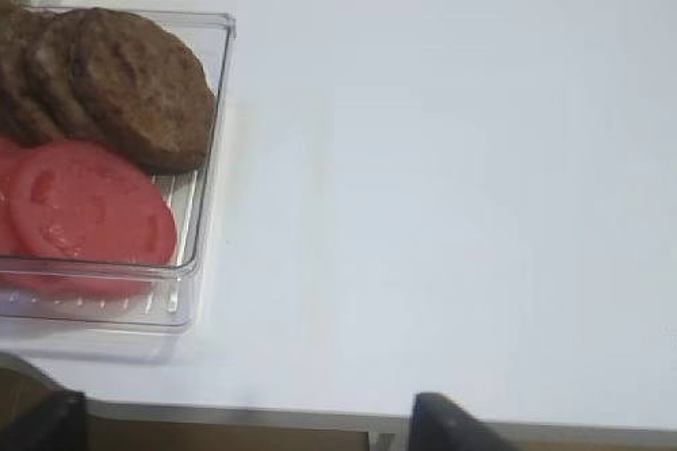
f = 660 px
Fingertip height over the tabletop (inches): 5.7
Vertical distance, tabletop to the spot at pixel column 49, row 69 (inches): 2.4
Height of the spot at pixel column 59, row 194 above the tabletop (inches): 1.5
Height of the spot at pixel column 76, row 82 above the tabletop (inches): 2.3
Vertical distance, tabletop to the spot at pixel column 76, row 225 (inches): 1.3
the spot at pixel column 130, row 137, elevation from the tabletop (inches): 1.6
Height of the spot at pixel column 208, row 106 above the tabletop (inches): 0.8
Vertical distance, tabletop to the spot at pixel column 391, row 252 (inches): 0.0
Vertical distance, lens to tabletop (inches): 10.2
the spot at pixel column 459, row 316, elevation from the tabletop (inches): 0.0
